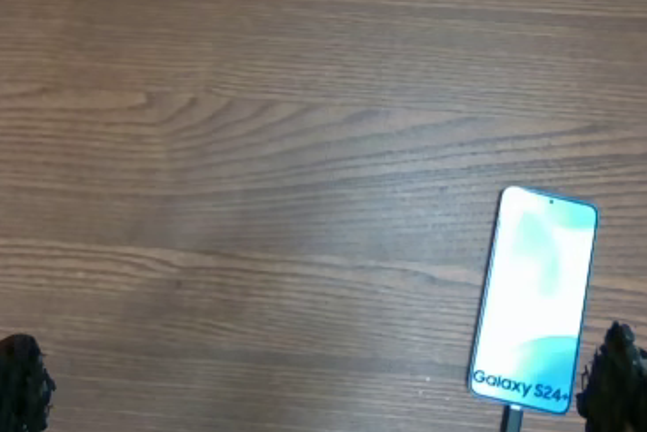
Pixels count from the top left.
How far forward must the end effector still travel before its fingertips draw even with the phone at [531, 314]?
26.6 centimeters
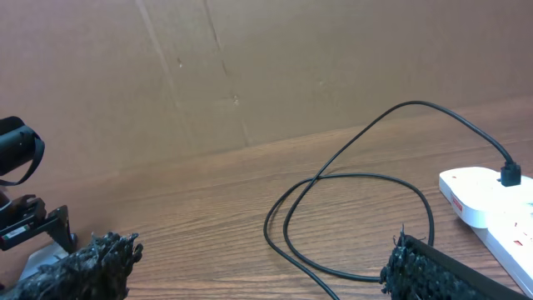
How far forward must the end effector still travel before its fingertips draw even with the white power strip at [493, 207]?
14.0 centimeters
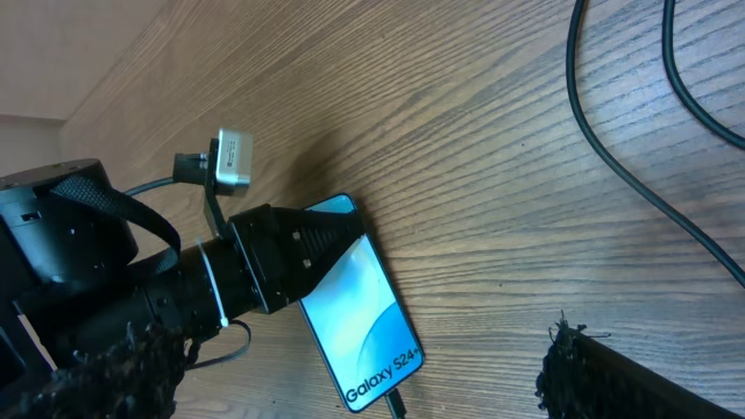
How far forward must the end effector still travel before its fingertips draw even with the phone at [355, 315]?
16.9 centimeters
